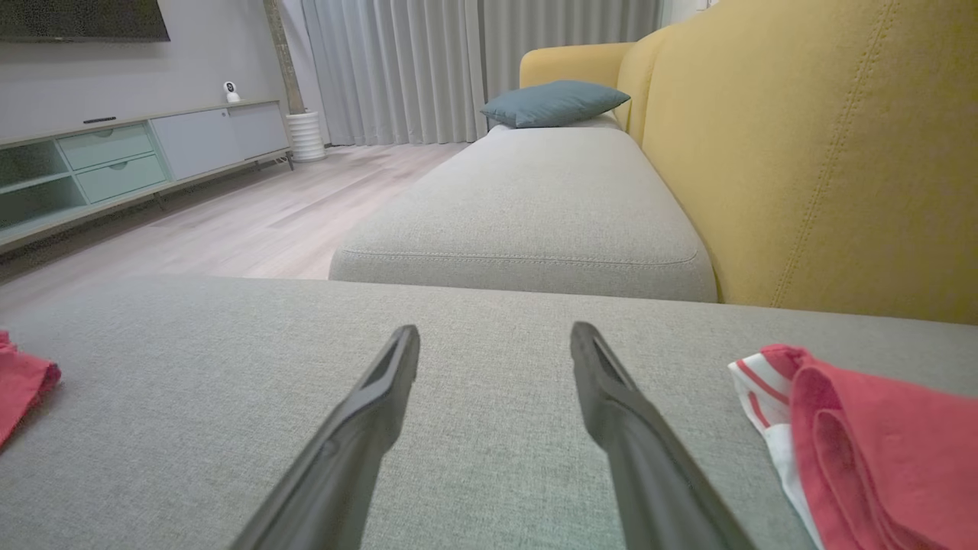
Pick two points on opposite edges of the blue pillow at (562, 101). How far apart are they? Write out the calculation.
Physical span ≈ 52.7 cm
Edge pixels: (490, 117), (618, 90)
Apparent span = √((618 - 490)² + (117 - 90)²) = 131 px
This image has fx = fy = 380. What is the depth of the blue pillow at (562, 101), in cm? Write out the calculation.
Distance from the camera = focal length × physical span / apparent span = 380 × 52.7 / 131 = 152.9 cm
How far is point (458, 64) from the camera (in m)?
3.237
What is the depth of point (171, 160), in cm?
196.8
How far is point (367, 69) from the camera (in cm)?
340.5
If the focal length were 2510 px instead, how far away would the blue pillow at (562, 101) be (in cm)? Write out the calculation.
Distance from the camera = focal length × physical span / apparent span = 2510 × 52.7 / 131 = 1009.7 cm
